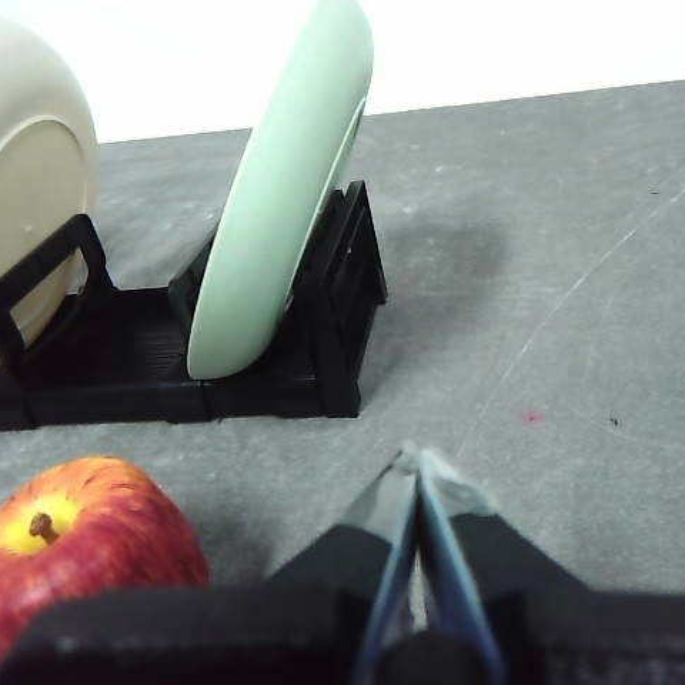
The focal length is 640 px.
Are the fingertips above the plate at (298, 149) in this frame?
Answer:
No.
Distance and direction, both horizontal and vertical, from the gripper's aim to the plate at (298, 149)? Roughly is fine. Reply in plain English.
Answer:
Adjust 43 mm left and 53 mm up.
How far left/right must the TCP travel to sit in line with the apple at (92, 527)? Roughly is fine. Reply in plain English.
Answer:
99 mm left, roughly.
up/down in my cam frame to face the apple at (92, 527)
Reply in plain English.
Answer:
Down from the camera's view.
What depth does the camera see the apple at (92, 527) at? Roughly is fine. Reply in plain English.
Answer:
Somewhere near 196 mm.
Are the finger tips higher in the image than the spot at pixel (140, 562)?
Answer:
Yes.
